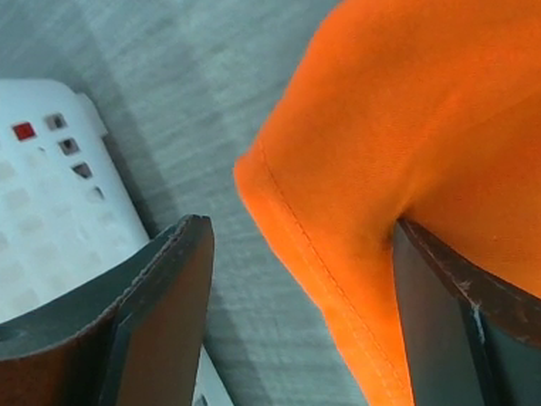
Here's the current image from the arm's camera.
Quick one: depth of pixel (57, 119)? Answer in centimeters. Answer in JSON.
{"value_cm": 21.7}
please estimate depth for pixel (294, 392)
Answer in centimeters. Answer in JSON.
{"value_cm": 22.6}
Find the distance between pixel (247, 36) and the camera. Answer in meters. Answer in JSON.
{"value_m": 0.159}
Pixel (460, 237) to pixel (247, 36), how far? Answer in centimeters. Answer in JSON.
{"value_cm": 8.2}
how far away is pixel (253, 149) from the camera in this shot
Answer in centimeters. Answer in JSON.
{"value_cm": 15.5}
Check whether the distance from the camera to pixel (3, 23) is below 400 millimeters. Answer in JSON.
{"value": true}
